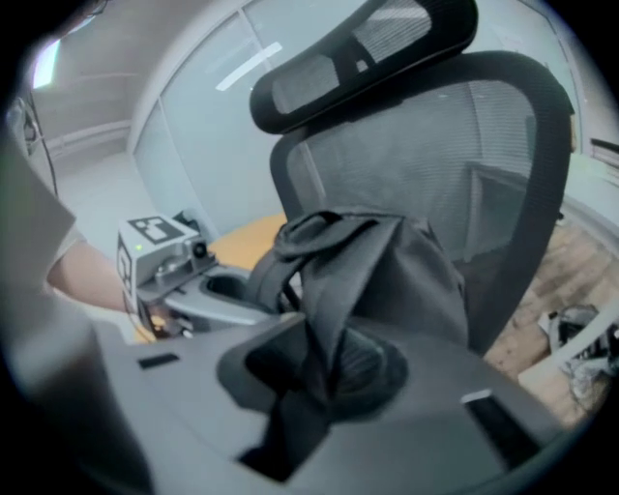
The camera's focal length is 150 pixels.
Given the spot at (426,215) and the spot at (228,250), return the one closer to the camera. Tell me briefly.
Closer: the spot at (426,215)
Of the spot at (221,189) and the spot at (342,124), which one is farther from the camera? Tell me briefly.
the spot at (221,189)
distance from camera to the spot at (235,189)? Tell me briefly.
It's about 984mm away.
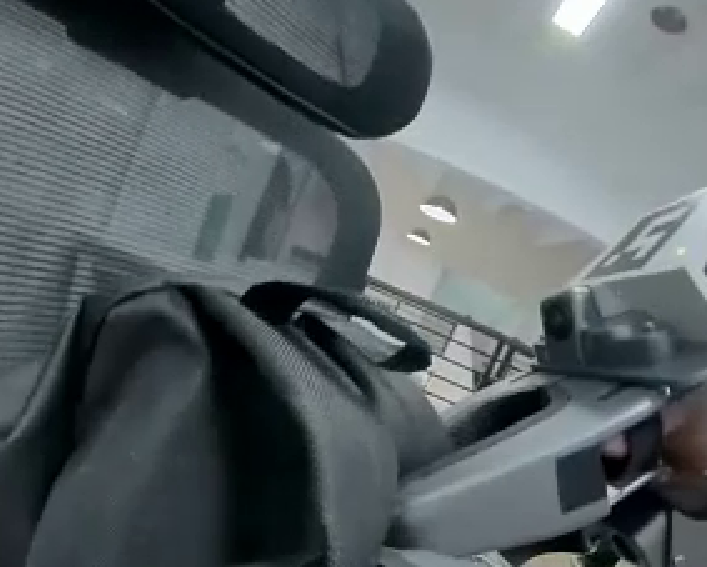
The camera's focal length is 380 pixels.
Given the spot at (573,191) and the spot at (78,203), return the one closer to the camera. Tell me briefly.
Closer: the spot at (78,203)
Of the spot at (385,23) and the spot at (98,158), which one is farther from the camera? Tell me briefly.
the spot at (385,23)
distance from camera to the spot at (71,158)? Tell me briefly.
It's about 191mm away.
